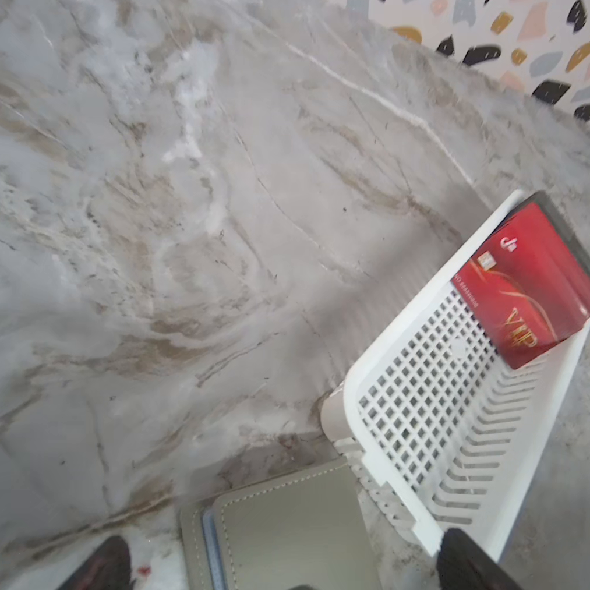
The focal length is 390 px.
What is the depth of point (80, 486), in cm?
14.8
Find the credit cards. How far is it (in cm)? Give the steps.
Location: (525, 288)
Opposite edges: (494, 231), (565, 339)
Size in the image = √((565 - 494)² + (339 - 231)²) = 129 px
Physical size ≈ 8.6 cm
Distance = focal length × physical size / size in the image = 390 × 8.6 / 129 = 26.0 cm
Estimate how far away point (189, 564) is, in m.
0.153
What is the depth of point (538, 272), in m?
0.273
